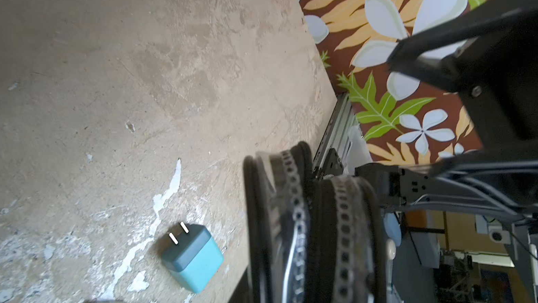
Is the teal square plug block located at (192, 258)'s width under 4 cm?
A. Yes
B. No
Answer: B.
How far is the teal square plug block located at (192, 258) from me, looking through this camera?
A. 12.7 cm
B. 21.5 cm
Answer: B.
